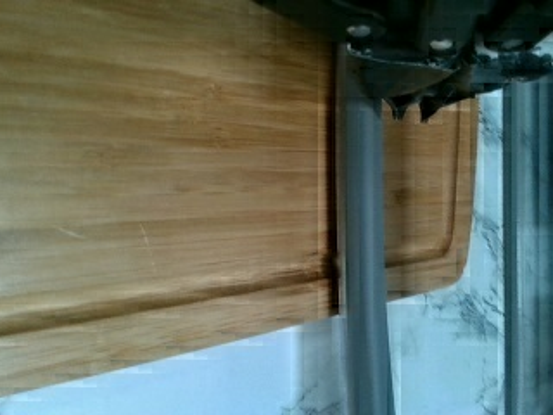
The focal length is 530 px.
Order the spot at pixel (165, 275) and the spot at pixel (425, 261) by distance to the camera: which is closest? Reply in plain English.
Between the spot at pixel (165, 275) and the spot at pixel (425, 261), the one that comes first in depth is the spot at pixel (165, 275).
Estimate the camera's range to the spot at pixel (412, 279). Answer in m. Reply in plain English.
In this image, the depth of the spot at pixel (412, 279) is roughly 0.230m.
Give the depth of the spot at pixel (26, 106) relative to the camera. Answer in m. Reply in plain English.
The picture puts the spot at pixel (26, 106) at a depth of 0.138m.
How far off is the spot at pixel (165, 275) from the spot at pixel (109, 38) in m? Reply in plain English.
Going straight from the spot at pixel (109, 38) to the spot at pixel (165, 275) covers 0.068m.
